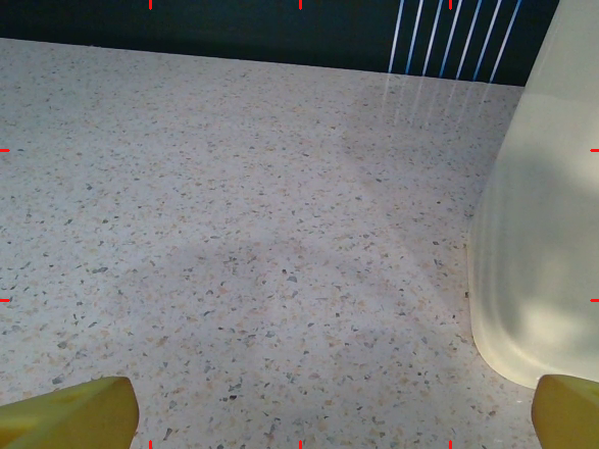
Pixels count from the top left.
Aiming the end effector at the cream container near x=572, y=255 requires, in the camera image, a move up.
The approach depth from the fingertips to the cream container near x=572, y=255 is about 0.05 meters.
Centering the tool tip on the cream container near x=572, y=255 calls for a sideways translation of 0.08 meters to the right.
